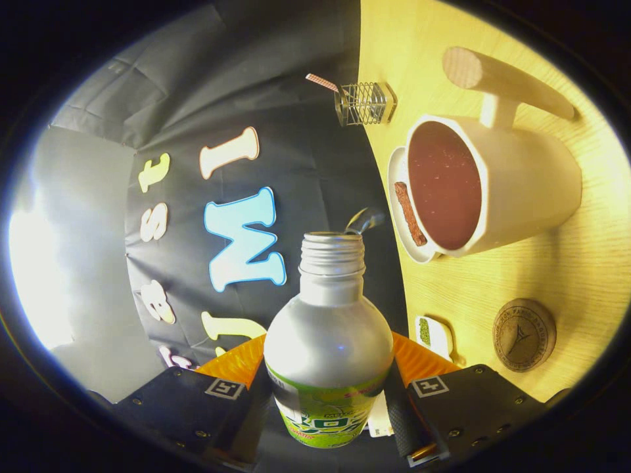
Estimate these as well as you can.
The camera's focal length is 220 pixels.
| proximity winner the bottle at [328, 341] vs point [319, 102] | bottle at [328, 341] |
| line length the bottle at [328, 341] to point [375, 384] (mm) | 39 |
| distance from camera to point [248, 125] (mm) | 687 |
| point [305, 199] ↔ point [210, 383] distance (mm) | 589 |
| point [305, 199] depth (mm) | 617 |
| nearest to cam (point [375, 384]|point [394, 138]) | point [375, 384] |
